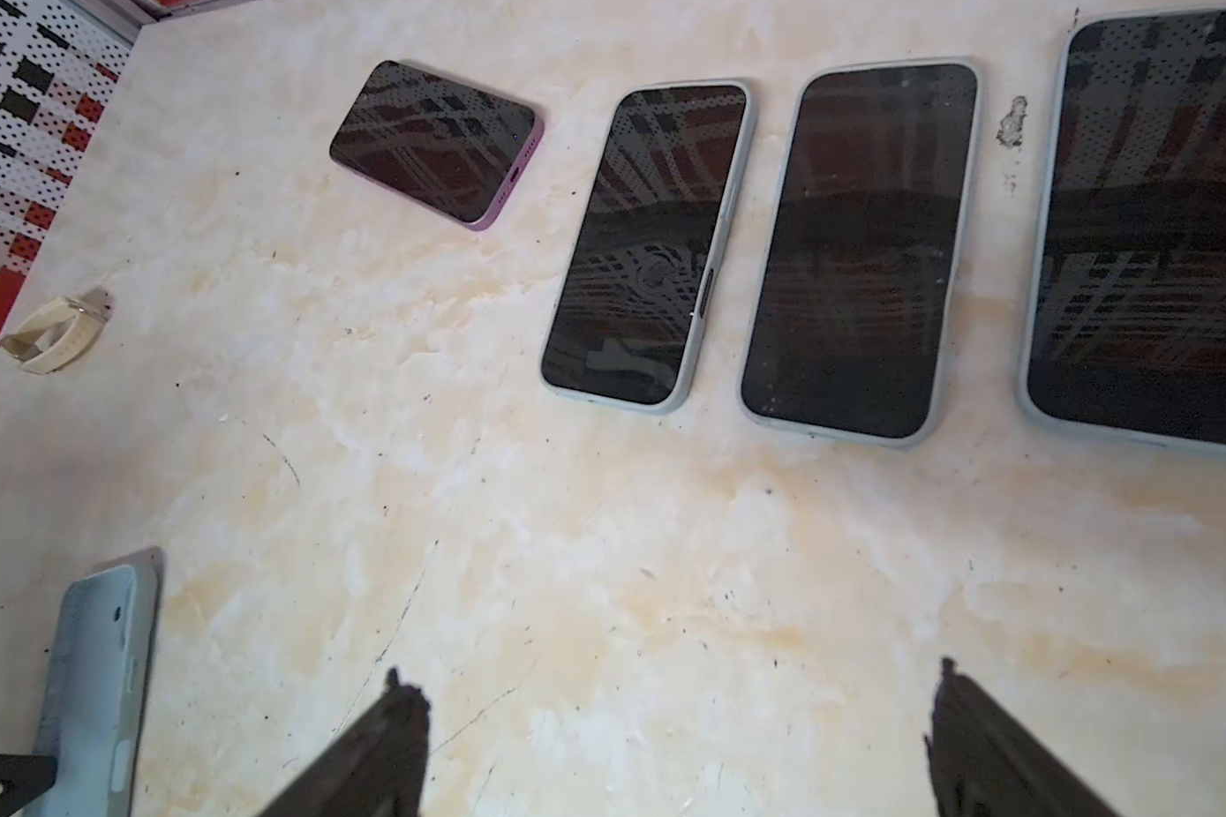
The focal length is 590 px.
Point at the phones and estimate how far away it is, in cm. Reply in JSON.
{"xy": [855, 251], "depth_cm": 23.1}
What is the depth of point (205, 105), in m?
0.472
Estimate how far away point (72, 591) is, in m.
0.356
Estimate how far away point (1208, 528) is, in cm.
17.8
